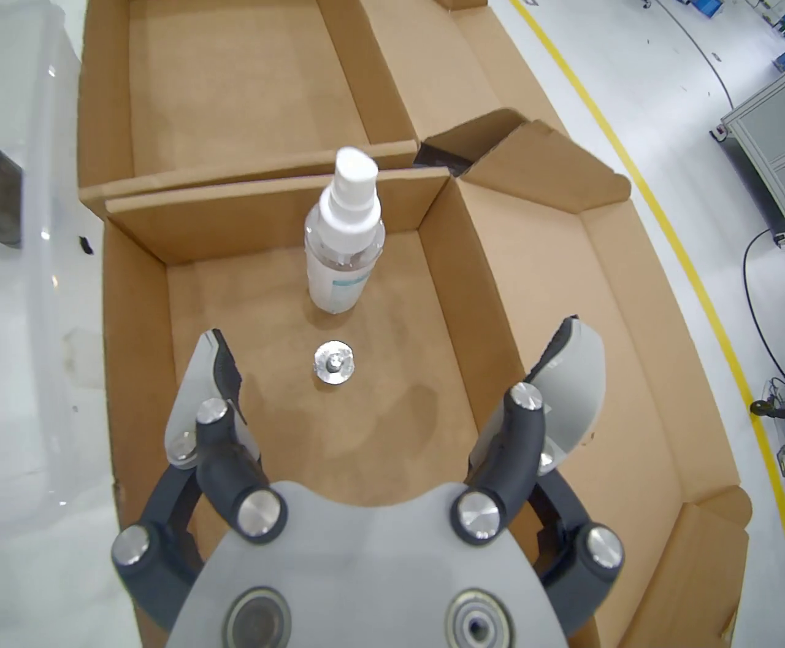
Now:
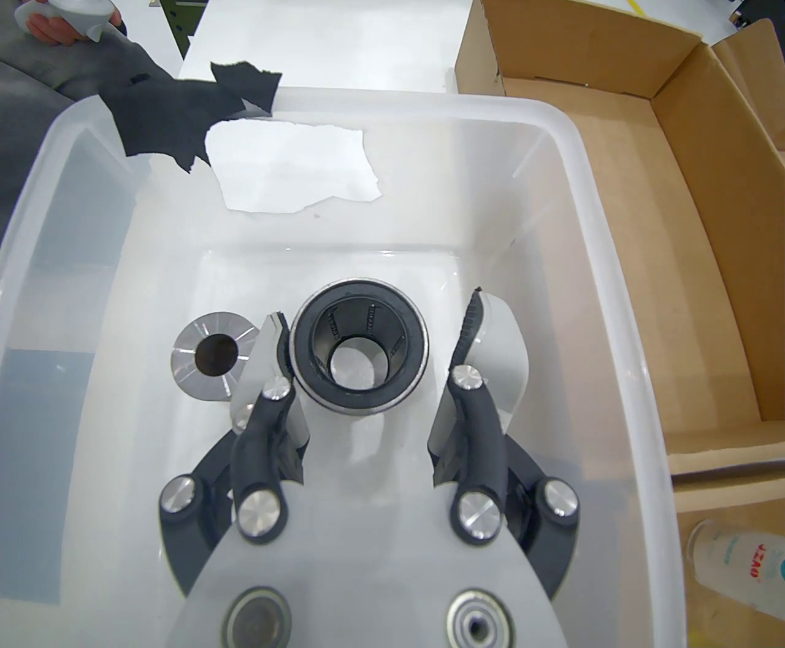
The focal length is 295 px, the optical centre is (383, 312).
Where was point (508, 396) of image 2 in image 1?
moved
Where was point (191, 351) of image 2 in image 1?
out of view
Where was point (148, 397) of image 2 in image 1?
out of view
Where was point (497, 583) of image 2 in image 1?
on the gripper
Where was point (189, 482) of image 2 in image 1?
on the gripper
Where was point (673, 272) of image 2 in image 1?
[303, 106]
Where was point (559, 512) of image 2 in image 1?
on the gripper
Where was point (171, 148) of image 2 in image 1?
out of view
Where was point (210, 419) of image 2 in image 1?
out of view
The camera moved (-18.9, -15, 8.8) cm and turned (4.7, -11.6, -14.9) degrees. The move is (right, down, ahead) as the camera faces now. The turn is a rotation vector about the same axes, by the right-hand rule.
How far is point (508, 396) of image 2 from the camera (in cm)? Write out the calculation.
In image 1: it moved, so can't triangulate
Depth by eye ≈ 9.1 cm
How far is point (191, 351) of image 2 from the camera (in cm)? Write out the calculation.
In image 1: out of view, so can't triangulate
Depth by eye ≈ 12.4 cm
